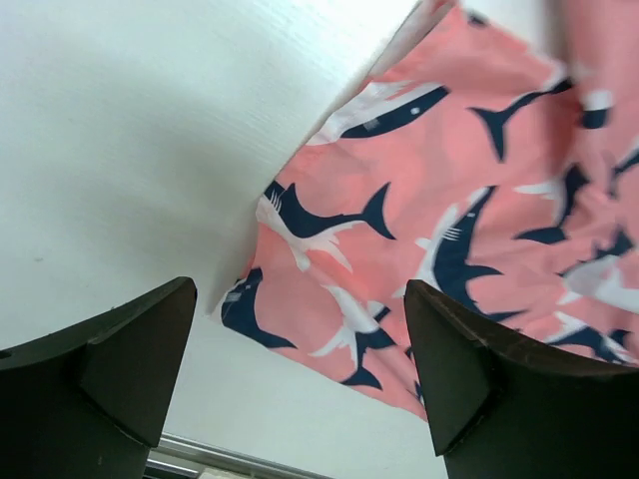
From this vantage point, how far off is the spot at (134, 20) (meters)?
approximately 0.232 m
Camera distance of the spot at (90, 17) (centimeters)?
approximately 22.9 cm
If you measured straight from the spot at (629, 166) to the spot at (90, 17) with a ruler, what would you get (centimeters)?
approximately 38.0 cm
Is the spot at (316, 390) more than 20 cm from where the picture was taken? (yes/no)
yes
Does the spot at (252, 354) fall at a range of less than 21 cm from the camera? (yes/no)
no
